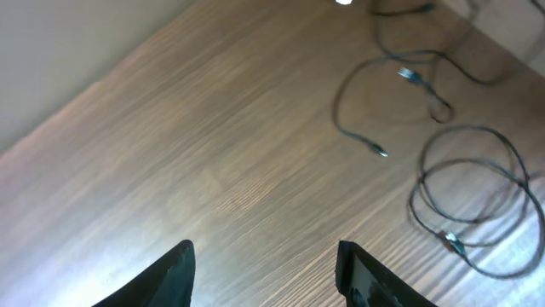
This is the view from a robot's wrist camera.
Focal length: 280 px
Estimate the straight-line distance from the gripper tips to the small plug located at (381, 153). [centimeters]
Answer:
About 37.7 centimeters.
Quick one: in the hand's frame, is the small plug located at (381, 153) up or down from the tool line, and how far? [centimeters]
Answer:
Down 10.8 centimeters.
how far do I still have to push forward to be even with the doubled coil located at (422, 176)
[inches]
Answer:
About 11.4 inches.
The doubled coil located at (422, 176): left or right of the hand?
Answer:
Right.
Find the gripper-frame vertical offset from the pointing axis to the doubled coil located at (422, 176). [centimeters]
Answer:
Down 13.3 centimeters.
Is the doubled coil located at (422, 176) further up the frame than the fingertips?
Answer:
Yes.
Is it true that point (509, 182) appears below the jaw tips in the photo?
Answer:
No.
